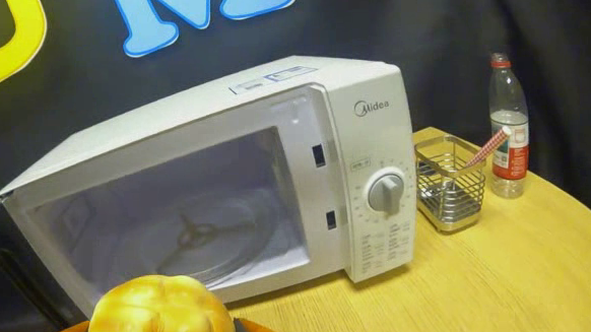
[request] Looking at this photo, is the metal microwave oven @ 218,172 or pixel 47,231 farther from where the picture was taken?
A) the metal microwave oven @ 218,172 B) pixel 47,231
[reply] A
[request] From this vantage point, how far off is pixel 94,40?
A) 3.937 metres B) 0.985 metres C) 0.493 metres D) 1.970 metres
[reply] C
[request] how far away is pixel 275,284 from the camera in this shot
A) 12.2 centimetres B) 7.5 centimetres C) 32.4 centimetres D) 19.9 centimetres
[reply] C
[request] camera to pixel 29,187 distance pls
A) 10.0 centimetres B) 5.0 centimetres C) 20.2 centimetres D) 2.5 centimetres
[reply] C
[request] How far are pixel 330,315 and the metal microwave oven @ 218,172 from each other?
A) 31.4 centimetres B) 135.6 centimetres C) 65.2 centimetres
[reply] A
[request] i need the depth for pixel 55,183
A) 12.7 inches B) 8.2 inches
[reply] B
